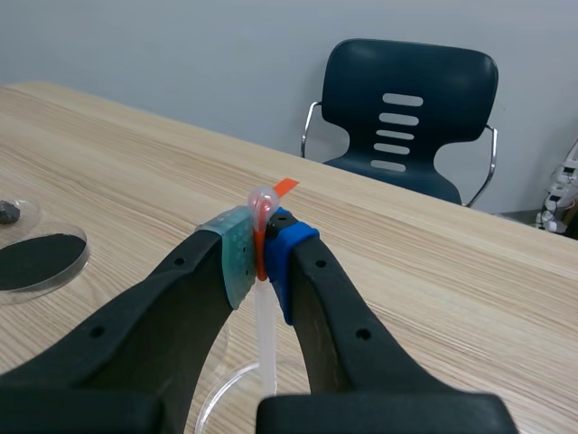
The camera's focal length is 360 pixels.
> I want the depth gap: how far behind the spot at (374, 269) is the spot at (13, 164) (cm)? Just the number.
12.4
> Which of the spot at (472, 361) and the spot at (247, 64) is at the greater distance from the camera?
spot at (247, 64)
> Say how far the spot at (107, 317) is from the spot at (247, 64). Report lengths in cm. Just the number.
103.7
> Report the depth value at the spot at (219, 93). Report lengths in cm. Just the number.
103.9
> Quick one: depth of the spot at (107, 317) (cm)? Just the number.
6.6
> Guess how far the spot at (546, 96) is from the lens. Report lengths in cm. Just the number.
111.9
